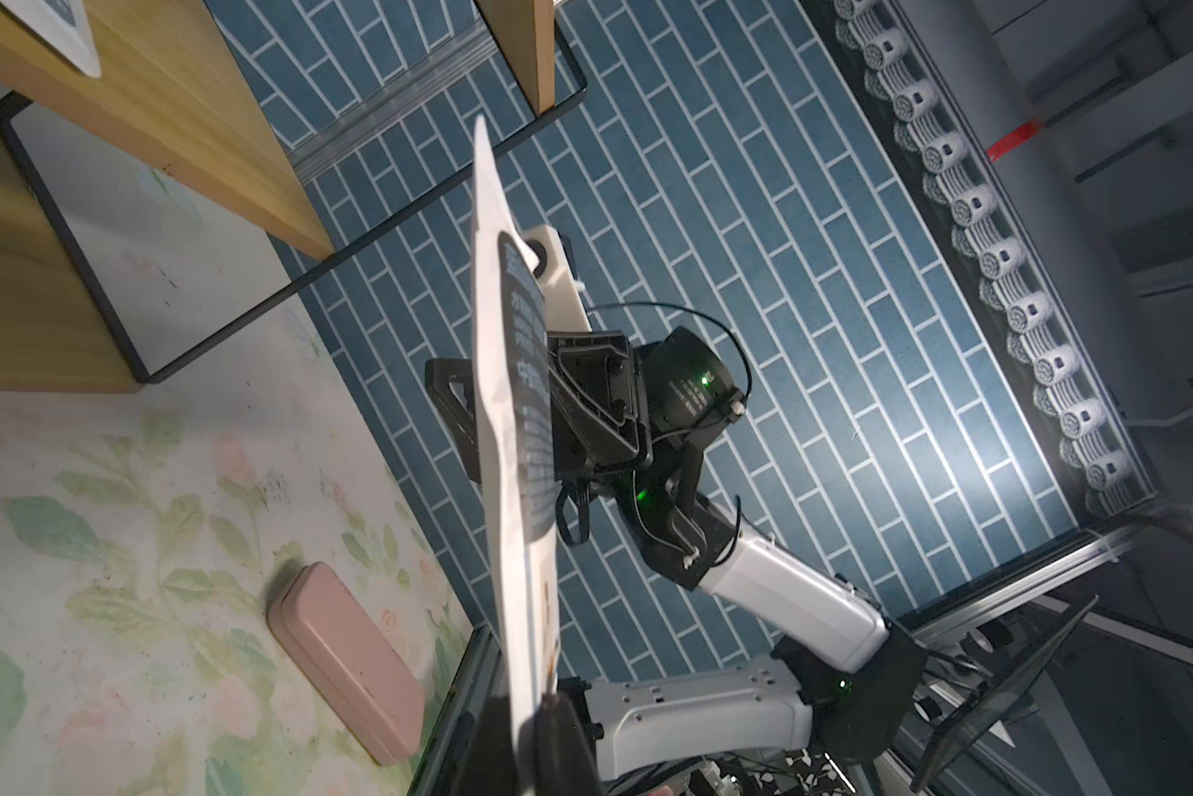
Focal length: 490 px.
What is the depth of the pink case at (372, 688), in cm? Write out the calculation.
True size ≈ 16.3 cm
Opposite edges: (289, 586), (419, 746)
Size in the image = √((419 − 289)² + (746 − 586)²) = 206 px
Distance from the camera = focal length × true size ÷ size in the image = 490 × 16.3 ÷ 206 = 38.8 cm
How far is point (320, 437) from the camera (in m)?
0.57
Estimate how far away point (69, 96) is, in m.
0.15
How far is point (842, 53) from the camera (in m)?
0.71
